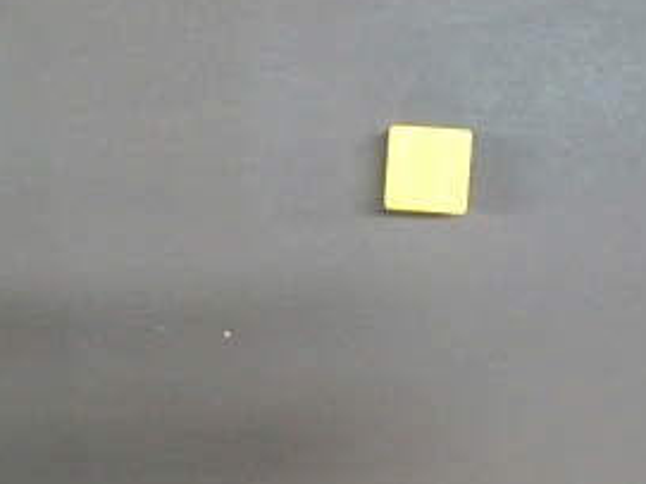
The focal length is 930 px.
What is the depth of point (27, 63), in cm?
58.9
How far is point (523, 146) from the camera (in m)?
0.587
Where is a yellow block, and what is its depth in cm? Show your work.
Position in the image: (425, 160)
Endpoints: (425, 213), (431, 127)
Span in the image = √((431 − 425)² + (213 − 127)²) = 86 px
True span ≈ 5.2 cm
Depth = focal length × true span / span in the image = 930 × 5.2 / 86 = 56.2 cm
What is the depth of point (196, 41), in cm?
58.3
